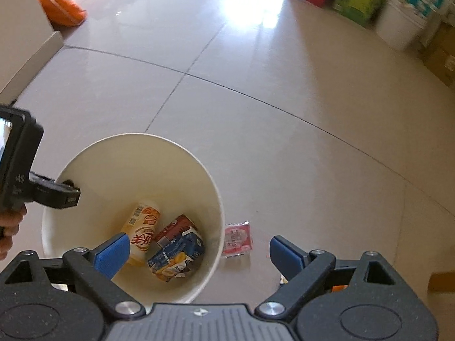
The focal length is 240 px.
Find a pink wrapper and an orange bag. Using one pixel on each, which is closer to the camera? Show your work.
Pink wrapper: at (237, 240), depth ≈ 50.8 cm
Orange bag: at (58, 6), depth ≈ 66.0 cm
Comparison: 50.8 < 66.0
Answer: pink wrapper
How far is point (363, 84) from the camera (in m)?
0.705
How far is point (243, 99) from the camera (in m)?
0.647
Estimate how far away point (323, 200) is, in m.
0.547
